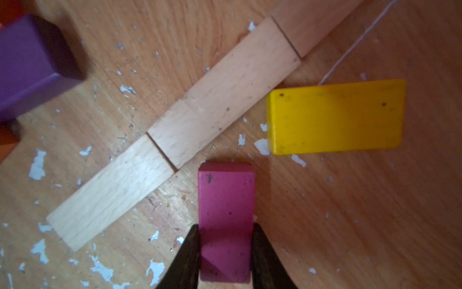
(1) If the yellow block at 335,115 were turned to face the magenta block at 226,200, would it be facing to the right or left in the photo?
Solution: Left.
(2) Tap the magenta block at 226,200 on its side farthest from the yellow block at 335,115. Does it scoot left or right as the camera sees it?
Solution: Right.
